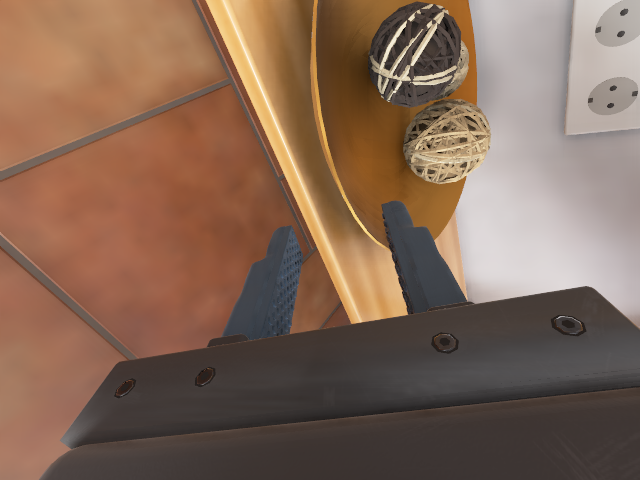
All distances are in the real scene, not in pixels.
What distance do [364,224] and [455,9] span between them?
28.0 centimetres

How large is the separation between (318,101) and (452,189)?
261 millimetres

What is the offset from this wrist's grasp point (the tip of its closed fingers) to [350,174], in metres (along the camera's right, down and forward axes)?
(0.017, -0.054, 0.112)

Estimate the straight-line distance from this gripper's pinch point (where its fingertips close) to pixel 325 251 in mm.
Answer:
134

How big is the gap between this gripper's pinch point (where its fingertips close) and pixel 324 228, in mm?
117

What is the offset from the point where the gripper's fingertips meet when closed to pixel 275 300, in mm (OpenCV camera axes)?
(-26, 26, -47)

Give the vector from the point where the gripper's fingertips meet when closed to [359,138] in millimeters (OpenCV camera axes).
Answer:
(27, -92, 131)

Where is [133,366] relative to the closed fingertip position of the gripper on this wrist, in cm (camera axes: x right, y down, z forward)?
(-5.7, 3.6, -7.8)

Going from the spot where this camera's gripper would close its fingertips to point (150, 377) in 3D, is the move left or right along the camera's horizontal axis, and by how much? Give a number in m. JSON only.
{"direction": "left", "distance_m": 0.050}

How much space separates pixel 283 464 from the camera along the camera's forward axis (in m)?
0.045

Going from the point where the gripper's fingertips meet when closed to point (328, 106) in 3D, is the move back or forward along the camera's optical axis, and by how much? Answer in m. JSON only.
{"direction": "forward", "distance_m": 0.081}

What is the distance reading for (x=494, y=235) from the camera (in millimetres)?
541

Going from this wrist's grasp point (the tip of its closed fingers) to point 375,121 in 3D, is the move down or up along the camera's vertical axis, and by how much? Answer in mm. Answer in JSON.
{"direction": "up", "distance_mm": 115}

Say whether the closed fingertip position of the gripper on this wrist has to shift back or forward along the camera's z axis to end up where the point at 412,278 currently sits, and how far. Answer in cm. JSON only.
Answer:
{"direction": "back", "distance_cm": 6.0}

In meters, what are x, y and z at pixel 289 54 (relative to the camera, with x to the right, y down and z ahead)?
(-0.022, -0.137, 0.219)

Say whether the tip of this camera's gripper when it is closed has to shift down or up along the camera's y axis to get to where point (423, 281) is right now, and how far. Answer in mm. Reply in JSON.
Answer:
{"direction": "down", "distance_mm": 17}

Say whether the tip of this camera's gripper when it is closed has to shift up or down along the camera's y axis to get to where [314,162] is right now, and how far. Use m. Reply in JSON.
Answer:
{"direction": "up", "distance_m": 0.061}

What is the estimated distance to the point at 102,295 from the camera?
1.047 feet

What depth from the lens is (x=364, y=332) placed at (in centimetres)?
6.3

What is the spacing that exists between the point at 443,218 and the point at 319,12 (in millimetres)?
254
